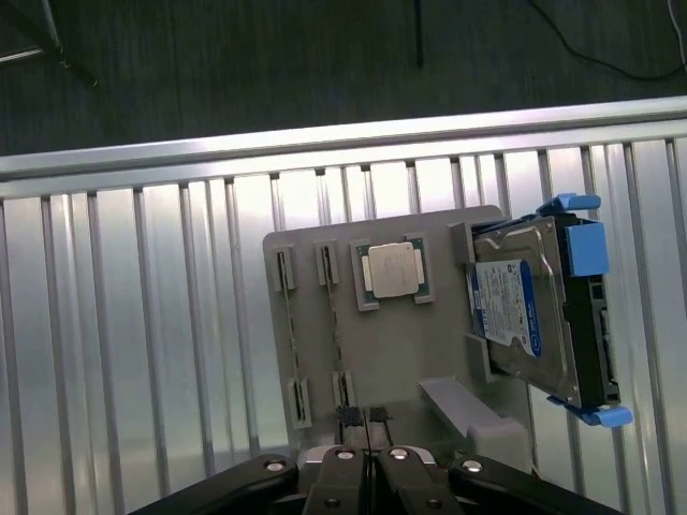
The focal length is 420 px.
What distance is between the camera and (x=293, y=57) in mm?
1221

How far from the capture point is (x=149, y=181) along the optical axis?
1.200ft

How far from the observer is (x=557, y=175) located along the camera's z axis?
37.7 cm

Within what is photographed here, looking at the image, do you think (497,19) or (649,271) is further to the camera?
(497,19)

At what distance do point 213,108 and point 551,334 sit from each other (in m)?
1.183

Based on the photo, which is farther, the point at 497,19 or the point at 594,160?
the point at 497,19

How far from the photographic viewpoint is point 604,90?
1.265 metres

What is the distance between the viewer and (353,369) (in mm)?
356

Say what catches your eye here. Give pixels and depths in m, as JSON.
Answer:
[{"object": "grey parts tray", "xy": [397, 355], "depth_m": 0.358}, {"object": "square processor chip", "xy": [392, 269], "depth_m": 0.347}]

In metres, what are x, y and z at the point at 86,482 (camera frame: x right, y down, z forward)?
(-0.218, 0.187, 0.355)

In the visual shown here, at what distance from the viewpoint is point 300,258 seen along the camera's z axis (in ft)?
1.180

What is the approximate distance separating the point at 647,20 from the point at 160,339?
165.0 centimetres

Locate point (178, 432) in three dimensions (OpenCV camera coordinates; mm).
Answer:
(-140, 146, 358)

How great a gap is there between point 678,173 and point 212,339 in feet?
1.461

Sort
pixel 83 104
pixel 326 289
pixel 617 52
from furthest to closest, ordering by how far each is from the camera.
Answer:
1. pixel 617 52
2. pixel 83 104
3. pixel 326 289

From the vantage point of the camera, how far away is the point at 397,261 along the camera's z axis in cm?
34.8

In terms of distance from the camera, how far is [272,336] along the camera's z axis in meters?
0.361

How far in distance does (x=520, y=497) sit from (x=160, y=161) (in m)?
0.371
